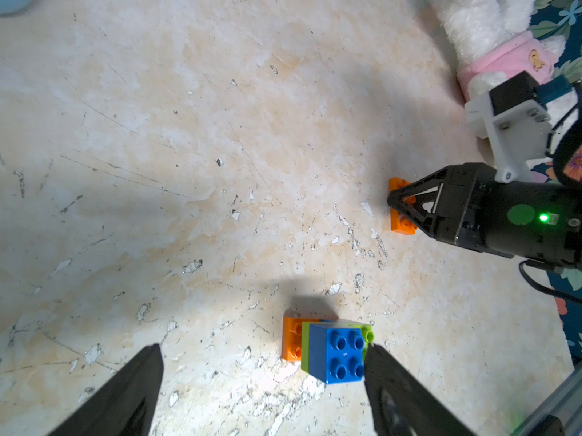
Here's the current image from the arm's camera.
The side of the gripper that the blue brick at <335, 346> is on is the right.
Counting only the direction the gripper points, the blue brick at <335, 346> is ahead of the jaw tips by 4.4 centimetres.
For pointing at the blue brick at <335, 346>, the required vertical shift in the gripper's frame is down.
